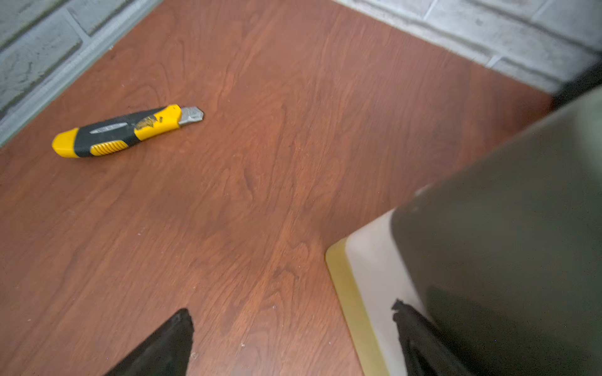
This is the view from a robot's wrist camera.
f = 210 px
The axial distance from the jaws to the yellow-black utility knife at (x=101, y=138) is 177 mm.
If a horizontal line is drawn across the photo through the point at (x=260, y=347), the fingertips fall above it.
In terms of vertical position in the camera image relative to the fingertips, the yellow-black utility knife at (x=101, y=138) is further up.
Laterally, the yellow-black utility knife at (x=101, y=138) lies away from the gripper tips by 220 mm left.
